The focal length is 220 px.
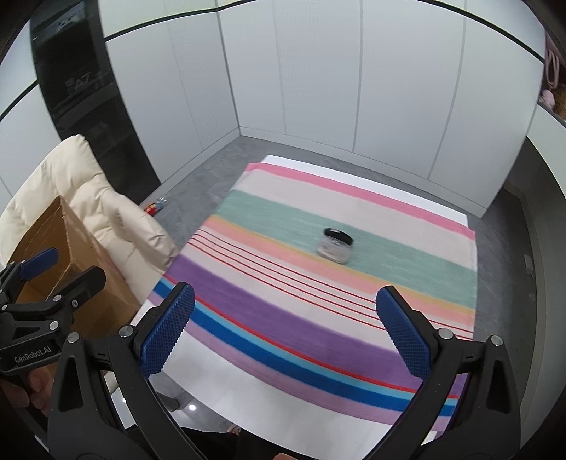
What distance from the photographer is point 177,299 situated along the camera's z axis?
0.089 meters

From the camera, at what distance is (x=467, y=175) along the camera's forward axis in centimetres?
82.5

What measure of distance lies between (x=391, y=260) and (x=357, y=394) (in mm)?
228

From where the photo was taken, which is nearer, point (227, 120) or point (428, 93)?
point (428, 93)

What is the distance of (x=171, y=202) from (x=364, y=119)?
1.182 meters

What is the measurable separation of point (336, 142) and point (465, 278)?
108.4 centimetres

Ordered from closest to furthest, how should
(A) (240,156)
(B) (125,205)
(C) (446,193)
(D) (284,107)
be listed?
1. (B) (125,205)
2. (C) (446,193)
3. (D) (284,107)
4. (A) (240,156)

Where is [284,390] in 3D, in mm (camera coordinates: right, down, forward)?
(1, 227, 230)

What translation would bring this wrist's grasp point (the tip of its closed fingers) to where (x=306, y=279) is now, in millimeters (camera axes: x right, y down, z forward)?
(35, 54, 209)

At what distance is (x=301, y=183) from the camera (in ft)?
1.588

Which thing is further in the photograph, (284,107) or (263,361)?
(284,107)

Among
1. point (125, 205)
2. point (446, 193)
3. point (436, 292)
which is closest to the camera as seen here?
point (436, 292)

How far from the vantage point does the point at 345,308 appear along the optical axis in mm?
300

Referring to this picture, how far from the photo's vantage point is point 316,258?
1.184 feet

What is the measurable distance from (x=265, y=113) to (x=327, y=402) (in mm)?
1497

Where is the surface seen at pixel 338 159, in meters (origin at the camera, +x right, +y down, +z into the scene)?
(0.337, -0.394, 1.291)

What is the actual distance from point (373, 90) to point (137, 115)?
120.1 cm

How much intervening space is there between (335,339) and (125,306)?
0.350 metres

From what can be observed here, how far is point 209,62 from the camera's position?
1.047m

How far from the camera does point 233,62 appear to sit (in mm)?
1122

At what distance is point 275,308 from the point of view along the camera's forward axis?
0.311m

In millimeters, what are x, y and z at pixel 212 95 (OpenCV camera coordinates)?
(-470, -832, 1199)

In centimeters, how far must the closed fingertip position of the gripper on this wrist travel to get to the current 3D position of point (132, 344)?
9.3

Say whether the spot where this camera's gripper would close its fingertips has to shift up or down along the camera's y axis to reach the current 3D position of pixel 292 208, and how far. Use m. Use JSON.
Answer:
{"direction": "up", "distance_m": 0.064}

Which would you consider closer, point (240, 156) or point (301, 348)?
point (301, 348)

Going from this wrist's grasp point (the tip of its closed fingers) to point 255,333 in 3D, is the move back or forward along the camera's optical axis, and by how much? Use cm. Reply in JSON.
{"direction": "forward", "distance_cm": 15.8}

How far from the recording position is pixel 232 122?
1482 millimetres
